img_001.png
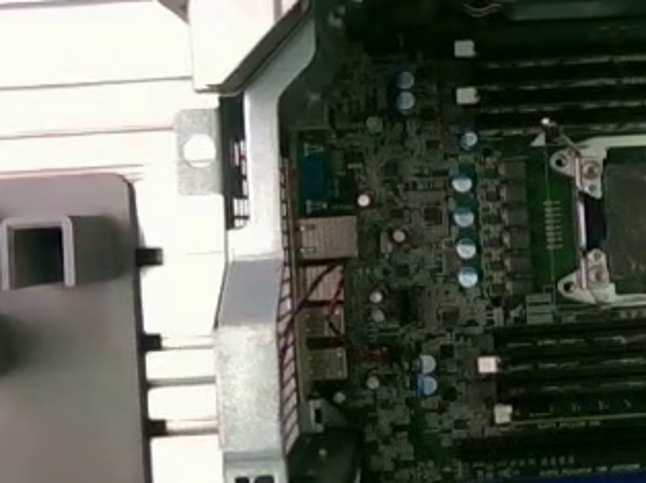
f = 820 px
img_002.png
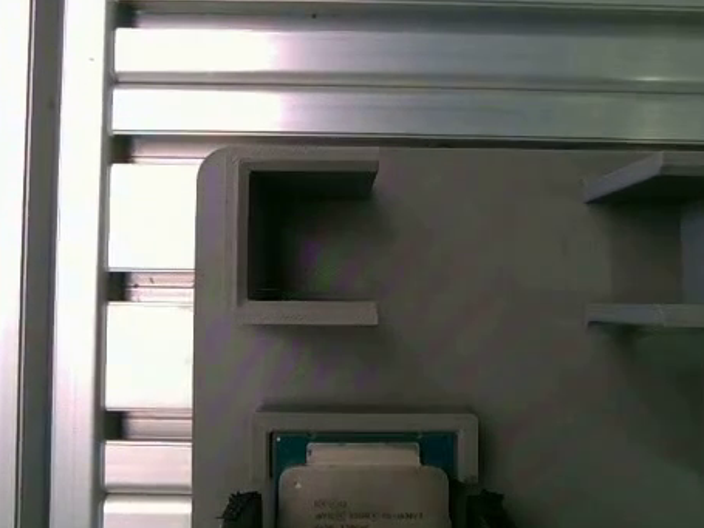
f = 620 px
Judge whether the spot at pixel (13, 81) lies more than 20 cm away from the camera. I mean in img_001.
Yes

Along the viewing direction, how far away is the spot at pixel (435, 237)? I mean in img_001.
Roughly 35.8 cm

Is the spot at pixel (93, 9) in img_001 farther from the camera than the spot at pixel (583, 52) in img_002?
Yes

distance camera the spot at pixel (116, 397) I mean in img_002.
Roughly 17.2 cm

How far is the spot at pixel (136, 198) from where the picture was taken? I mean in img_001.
Roughly 39.5 cm

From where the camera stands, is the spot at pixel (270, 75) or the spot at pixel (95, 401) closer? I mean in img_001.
The spot at pixel (270, 75)

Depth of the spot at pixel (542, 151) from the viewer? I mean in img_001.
Roughly 35.1 cm

